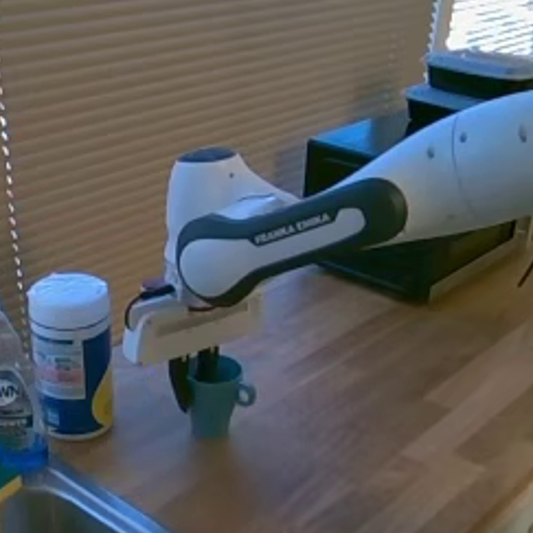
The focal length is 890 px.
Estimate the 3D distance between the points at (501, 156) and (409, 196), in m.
0.084
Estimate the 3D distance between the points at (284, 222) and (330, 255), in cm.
5.5
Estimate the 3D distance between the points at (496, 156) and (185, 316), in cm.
43.1
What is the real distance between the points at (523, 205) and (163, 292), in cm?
42.7
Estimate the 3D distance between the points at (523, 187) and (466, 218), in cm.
6.0
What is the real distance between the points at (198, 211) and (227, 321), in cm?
17.7
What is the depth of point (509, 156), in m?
0.755
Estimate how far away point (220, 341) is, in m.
1.143
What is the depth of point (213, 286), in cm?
92.0
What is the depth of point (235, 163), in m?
0.990
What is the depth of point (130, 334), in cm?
107.9
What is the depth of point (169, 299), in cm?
108.3
